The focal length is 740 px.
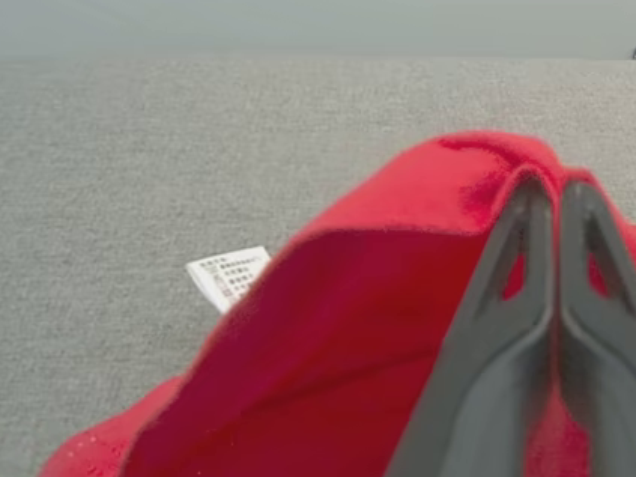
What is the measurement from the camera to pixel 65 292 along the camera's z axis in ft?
0.926

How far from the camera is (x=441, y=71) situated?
1.288 ft

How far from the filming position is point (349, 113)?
357 mm

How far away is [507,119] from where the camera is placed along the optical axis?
13.45 inches

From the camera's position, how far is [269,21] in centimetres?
70.9

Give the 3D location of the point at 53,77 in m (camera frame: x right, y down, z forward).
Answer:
(-0.130, -0.083, 0.415)

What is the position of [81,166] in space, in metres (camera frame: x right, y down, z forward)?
(-0.094, -0.031, 0.340)

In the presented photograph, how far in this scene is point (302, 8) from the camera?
697mm

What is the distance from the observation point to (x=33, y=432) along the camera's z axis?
243 millimetres

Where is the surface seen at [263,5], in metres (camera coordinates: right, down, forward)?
(-0.049, -0.215, 0.700)

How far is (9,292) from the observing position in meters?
0.286

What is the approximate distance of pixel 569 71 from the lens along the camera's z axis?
0.389 meters

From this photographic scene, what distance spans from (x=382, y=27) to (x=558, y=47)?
17.5 cm
